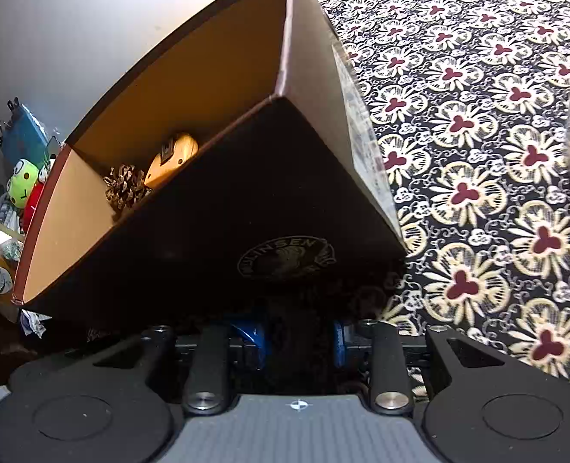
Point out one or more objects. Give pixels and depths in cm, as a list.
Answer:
- box (256,224): 11.1 cm

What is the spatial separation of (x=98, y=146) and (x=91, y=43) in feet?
1.392

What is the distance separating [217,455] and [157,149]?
344 millimetres

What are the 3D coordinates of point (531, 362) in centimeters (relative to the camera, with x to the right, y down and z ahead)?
(10.5, 5.7, 9.9)

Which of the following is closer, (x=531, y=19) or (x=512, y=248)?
(x=512, y=248)

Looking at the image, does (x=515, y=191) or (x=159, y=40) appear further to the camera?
(x=159, y=40)

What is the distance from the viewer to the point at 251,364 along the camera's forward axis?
95mm

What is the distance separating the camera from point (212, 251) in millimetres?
120

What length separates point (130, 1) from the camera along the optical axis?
0.455 metres

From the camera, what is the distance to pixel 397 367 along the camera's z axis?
0.223 ft

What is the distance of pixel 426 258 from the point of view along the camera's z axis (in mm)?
148

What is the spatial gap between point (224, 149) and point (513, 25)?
0.829 ft

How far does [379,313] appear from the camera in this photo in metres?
0.150

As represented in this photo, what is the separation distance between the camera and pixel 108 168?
1.142 ft

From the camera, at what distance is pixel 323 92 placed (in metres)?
0.102

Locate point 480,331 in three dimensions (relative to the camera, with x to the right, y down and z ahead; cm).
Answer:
(8.6, 4.5, 11.9)

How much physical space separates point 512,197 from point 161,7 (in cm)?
65.1

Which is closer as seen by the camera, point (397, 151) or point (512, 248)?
point (512, 248)
